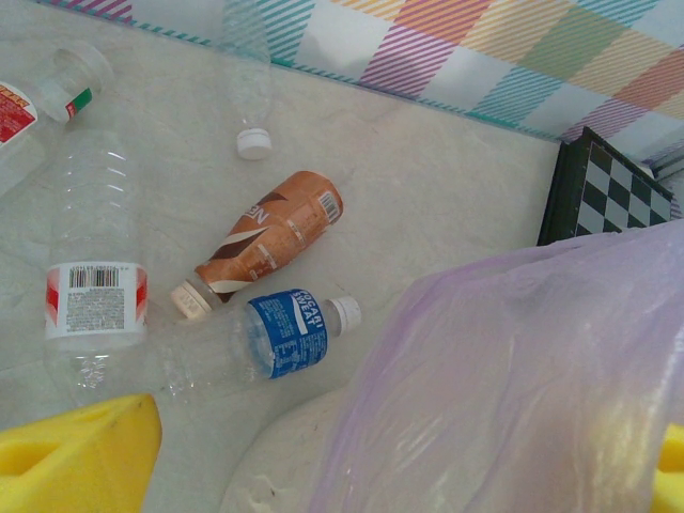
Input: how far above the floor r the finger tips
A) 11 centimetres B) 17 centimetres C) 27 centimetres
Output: C
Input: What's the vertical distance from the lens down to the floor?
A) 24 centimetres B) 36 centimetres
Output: B
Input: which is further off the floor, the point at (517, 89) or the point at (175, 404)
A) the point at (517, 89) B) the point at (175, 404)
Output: A
